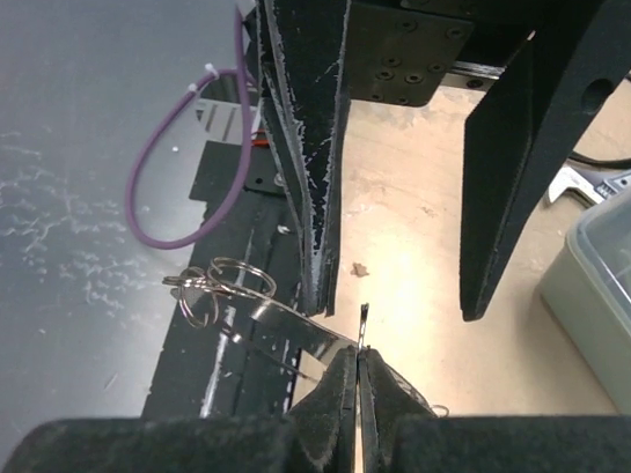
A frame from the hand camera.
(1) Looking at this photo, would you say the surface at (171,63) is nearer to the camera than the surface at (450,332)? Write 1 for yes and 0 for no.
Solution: 0
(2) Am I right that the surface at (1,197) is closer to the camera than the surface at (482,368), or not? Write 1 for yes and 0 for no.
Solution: 0
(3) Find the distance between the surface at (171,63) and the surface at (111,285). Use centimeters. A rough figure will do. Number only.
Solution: 25
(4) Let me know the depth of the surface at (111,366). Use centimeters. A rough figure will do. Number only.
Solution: 42
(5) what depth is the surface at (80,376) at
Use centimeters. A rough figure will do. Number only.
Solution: 42
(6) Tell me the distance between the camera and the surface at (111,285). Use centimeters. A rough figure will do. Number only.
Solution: 45
